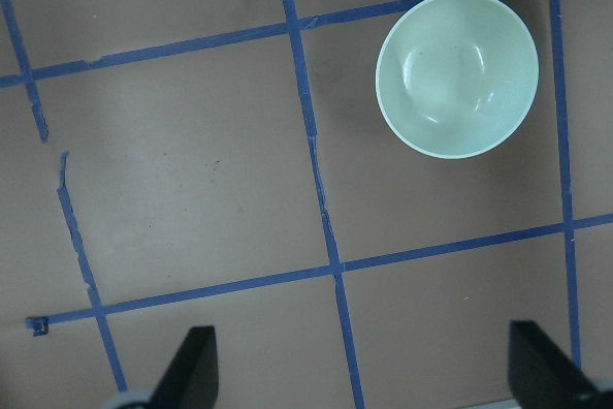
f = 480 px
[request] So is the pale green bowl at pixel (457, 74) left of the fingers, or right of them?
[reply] right
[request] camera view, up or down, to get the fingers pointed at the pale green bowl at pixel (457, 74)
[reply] up
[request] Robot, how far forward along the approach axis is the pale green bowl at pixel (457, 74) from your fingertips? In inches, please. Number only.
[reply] 11.8
